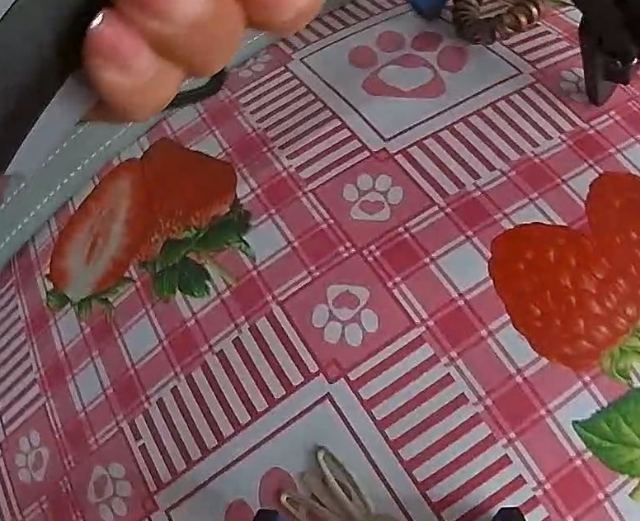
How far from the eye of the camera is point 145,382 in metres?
0.153

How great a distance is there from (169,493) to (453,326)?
3.78 inches

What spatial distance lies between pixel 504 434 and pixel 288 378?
62 millimetres

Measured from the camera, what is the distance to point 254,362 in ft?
0.477

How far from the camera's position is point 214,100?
20.3 cm

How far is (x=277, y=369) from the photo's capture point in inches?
5.62

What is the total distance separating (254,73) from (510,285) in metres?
0.137

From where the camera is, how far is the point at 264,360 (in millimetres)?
145

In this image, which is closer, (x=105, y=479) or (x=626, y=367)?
(x=626, y=367)

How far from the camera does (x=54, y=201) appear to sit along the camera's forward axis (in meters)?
0.193

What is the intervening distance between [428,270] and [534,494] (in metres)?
0.069

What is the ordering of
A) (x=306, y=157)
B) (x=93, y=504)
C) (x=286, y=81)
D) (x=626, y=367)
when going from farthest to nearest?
1. (x=286, y=81)
2. (x=306, y=157)
3. (x=93, y=504)
4. (x=626, y=367)

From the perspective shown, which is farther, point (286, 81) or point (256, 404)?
point (286, 81)

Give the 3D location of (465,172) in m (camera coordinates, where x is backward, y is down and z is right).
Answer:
(-0.158, -0.030, 0.045)

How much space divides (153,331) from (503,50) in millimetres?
165

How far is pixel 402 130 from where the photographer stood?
0.171m

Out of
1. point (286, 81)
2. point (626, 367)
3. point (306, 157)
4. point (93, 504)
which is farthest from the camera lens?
point (286, 81)

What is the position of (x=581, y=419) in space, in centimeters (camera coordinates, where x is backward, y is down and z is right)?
(-11.5, 3.9, 6.8)

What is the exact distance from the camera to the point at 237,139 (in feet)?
0.618

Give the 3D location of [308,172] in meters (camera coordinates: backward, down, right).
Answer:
(-0.172, -0.030, -0.004)

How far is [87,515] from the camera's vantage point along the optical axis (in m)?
0.138

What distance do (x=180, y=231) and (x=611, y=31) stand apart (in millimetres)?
150

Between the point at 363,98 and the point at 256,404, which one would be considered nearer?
the point at 256,404
